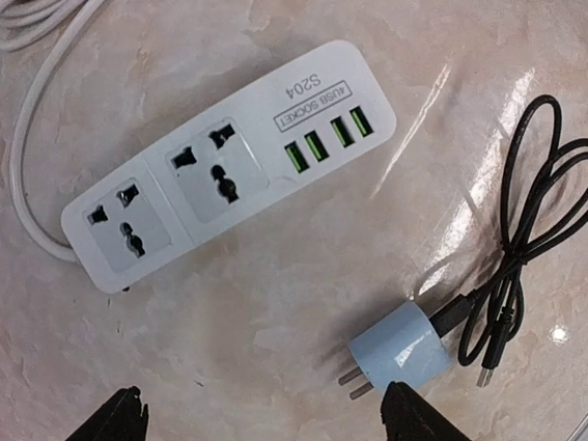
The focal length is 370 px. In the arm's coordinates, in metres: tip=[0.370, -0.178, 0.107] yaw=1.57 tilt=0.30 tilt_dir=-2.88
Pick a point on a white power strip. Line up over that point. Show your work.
White power strip: pixel (319, 110)
Where the gripper would land: (274, 289)
Error right in the picture ≈ 0.021 m
Error up in the picture ≈ 0.088 m
Picture right, in the arm's axes = (cos(yaw), sin(yaw)) = (cos(1.57), sin(1.57)) = (0.001, 1.000)
Picture up, in the arm's axes = (-sin(yaw), cos(yaw)) = (-1.000, 0.001)
Move = error right × picture right + error up × picture up = 0.021 × (0.001, 1.000) + 0.088 × (-1.000, 0.001) = (-0.088, 0.021) m
Target = tip + move = (0.370, -0.178) + (-0.088, 0.021) = (0.282, -0.157) m
Distance to move = √((-0.088)² + 0.021²) = 0.090 m
Already lined up (within 0.02 m)? 0.090 ≥ 0.02, so no
